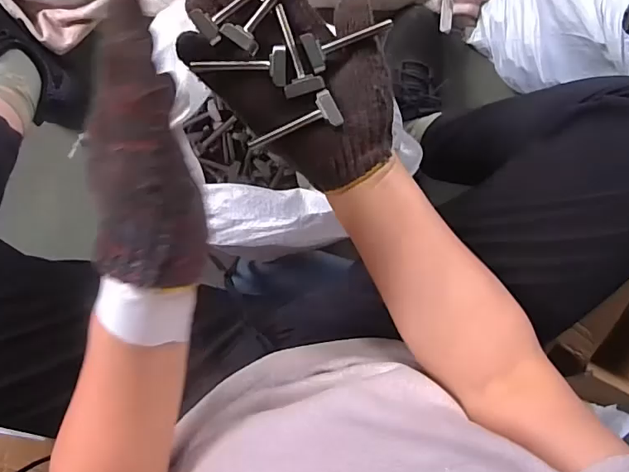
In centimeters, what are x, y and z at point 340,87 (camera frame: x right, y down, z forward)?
(1.7, -9.4, 31.4)

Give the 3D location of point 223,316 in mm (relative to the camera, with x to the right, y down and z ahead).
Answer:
(-78, 71, 437)

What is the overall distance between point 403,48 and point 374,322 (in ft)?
1.154

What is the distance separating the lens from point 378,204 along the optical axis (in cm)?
32.5

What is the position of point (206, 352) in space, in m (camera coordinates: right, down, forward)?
(-0.087, 0.098, 0.409)

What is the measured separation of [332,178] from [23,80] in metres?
0.357

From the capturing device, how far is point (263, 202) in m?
0.447

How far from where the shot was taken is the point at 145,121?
0.197 metres

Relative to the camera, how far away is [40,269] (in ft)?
1.139

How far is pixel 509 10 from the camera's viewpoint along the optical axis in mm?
595

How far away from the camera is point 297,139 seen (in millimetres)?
316

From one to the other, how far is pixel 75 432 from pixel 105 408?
0.034 m

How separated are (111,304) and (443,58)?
54.3cm

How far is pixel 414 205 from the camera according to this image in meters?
0.323

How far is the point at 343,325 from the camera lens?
0.410 m

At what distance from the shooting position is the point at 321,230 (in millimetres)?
432
